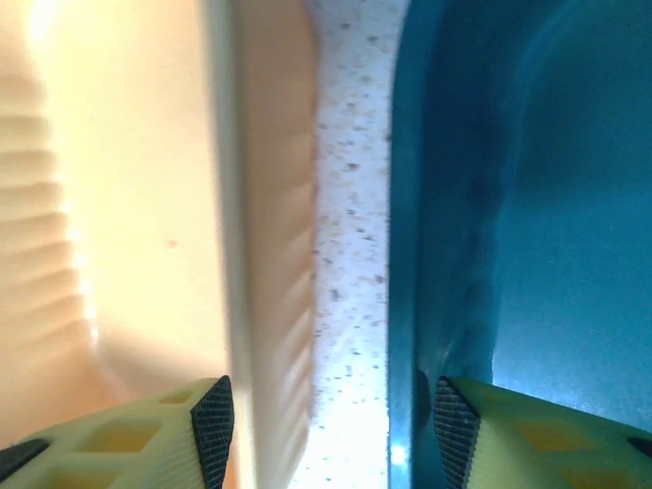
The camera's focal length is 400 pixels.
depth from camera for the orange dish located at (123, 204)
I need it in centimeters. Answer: 18.9 centimeters
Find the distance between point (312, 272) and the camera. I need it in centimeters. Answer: 15.2 centimeters
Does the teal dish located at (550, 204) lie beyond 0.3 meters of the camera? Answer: No
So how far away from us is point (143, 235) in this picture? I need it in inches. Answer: 7.5 inches
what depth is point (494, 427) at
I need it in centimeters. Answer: 6.5 centimeters
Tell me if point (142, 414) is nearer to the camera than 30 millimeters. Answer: No
